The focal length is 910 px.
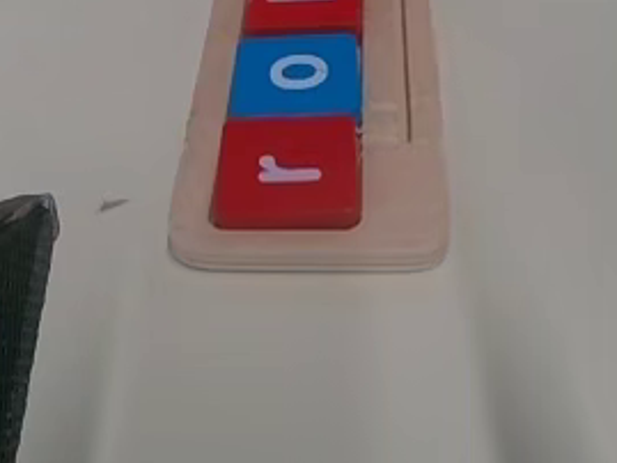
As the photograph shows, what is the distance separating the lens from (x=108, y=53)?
0.249m

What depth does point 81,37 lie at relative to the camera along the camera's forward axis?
25.4 cm

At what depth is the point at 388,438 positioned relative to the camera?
0.558ft

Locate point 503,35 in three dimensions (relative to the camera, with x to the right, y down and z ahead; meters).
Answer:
(0.053, -0.053, 0.244)

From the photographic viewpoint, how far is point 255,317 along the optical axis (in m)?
0.189

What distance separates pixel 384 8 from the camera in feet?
0.827

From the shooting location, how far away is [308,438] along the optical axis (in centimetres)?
17.1

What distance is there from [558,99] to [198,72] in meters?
0.094

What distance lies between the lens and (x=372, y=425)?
17.2cm

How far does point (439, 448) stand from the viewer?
0.553ft

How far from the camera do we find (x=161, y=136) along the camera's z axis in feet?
0.743

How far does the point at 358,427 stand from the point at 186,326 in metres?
0.042

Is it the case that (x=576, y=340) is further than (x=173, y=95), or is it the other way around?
(x=173, y=95)

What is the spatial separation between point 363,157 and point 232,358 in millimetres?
58

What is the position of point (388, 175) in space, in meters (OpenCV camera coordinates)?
(0.018, -0.013, 0.207)

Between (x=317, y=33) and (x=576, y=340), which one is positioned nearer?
(x=576, y=340)

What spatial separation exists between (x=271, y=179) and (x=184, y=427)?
2.18 inches

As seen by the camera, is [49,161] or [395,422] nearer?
[395,422]

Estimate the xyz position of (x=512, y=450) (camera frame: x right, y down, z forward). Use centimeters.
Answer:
(3.6, 3.9, 16.8)

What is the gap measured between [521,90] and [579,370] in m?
0.081

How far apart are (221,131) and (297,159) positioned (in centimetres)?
3.2
